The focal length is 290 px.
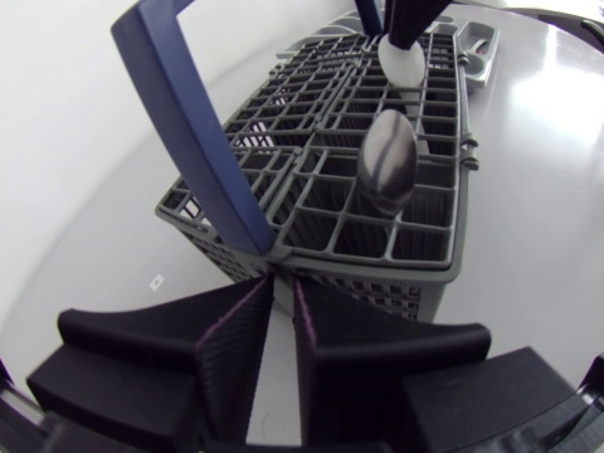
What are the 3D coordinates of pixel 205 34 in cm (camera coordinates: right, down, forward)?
(-24.4, -48.2, 57.3)

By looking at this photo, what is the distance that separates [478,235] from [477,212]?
2.5 centimetres

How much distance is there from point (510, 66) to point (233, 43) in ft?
2.203

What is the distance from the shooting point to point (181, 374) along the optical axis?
0.038 metres

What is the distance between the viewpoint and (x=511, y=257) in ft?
0.579

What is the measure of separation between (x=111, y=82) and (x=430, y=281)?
2.147 feet

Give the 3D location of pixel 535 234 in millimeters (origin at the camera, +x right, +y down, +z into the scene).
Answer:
(192, 11, 177)

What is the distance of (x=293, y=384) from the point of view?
17.8cm

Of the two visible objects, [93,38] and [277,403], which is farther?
[93,38]

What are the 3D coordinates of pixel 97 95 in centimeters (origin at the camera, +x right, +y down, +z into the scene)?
(-42.5, -26.4, 43.2)

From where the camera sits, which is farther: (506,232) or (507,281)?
(506,232)

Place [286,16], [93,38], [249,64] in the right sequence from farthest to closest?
1. [286,16]
2. [249,64]
3. [93,38]

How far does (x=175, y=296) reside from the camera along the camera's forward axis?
0.258 meters

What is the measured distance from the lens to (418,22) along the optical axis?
0.105 m

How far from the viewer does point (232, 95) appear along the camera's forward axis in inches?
20.95

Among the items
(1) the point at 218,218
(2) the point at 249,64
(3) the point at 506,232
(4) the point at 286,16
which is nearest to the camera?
(1) the point at 218,218

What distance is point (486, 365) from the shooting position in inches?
1.49

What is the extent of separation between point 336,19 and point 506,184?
0.523 meters

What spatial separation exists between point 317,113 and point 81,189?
22.36 inches

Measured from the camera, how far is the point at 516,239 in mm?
182

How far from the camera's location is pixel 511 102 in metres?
0.271

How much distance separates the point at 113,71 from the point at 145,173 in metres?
0.259

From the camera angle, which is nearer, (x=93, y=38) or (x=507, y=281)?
(x=507, y=281)
